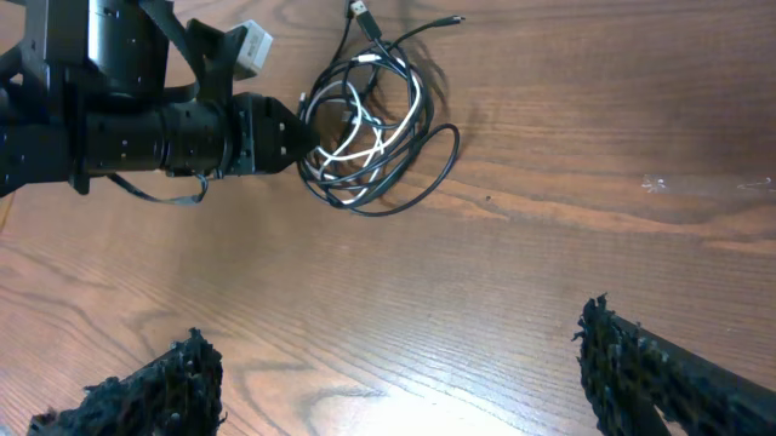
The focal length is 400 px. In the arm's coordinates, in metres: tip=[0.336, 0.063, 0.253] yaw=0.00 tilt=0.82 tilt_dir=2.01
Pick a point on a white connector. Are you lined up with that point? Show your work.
White connector: pixel (255, 50)
Going straight down, the gripper lands at: (519, 343)
Offset right in the image ≈ -0.176 m
Offset up in the image ≈ 0.238 m
Image right, in the arm's axes = (cos(yaw), sin(yaw)) = (cos(0.00), sin(0.00)) = (1.000, 0.000)
Image up, in the arm's axes = (-sin(yaw), cos(yaw)) = (0.000, 1.000)
Move = offset right · image right + offset up · image up = -0.176 · (1.000, 0.000) + 0.238 · (0.000, 1.000) = (-0.176, 0.238) m
Goal = tip + move = (0.336, 0.063) + (-0.176, 0.238) = (0.160, 0.301) m
Distance to move = √((-0.176)² + 0.238²) = 0.296 m
Lined up (within 0.02 m)? 0.296 ≥ 0.02, so no
